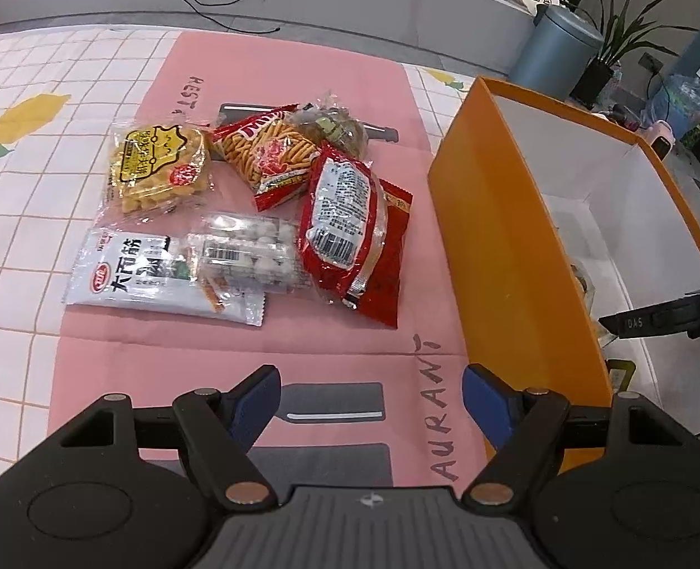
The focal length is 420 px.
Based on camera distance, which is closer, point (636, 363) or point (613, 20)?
point (636, 363)

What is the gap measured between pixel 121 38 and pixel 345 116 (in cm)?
35.7

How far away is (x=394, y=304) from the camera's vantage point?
0.301 m

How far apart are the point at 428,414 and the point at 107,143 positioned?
36.1cm

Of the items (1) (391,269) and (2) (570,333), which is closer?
(2) (570,333)

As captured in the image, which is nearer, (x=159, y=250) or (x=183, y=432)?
(x=183, y=432)

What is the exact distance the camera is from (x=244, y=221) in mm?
284

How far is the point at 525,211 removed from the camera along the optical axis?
0.782 ft

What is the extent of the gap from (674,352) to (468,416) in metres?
0.232

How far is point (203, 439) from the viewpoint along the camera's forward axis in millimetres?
77

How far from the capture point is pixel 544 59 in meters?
1.264

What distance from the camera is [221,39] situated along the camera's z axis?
1.490 ft

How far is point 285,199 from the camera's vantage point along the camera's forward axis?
31.7 cm

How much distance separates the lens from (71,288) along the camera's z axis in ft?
0.806

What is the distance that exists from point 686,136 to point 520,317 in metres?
2.793

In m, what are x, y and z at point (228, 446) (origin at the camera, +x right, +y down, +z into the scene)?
(-0.024, 0.032, 0.076)

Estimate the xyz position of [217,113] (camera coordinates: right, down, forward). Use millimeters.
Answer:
(-134, -168, 374)

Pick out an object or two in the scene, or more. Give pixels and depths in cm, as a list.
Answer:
- pink placemat (280, 67): 44.0 cm
